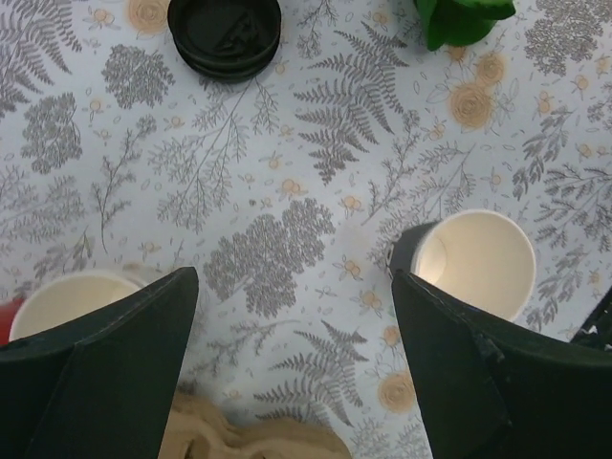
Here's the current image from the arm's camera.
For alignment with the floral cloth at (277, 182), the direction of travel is left.
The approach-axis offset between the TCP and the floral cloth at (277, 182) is 17.9 centimetres.
